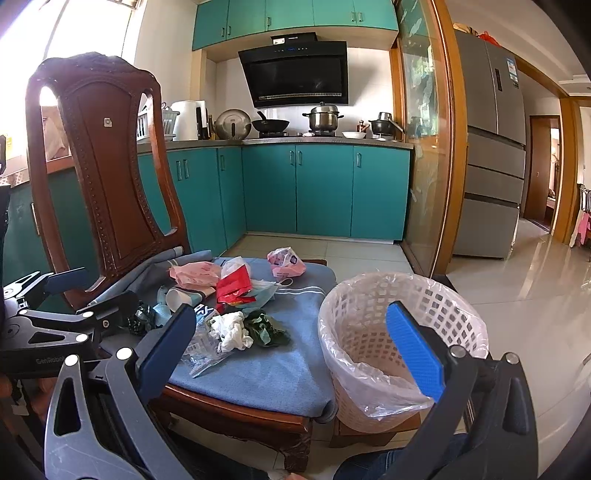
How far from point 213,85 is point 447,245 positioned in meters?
2.505

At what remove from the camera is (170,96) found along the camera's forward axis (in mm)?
1354

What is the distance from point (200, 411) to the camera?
23.1 cm

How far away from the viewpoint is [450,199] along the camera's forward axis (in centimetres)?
88.6

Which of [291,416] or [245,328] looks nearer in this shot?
[291,416]

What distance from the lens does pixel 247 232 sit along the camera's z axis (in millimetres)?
1881

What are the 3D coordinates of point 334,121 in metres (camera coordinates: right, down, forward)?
(0.340, -0.950, 1.630)

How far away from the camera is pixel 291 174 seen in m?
1.625

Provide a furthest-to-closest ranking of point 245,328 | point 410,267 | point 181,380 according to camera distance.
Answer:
point 410,267 → point 245,328 → point 181,380

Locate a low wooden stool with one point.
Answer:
(359, 438)

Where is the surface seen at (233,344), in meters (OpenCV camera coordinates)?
(-0.083, 0.150, 0.293)

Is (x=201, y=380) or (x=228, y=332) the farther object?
(x=228, y=332)

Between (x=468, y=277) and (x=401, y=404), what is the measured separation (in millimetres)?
1445

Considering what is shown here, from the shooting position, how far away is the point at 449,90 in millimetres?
701

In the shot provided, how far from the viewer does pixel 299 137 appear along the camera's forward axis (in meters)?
1.502

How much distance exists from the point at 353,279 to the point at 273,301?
0.155 meters

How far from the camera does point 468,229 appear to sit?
1311 mm

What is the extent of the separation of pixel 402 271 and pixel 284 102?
1719 millimetres
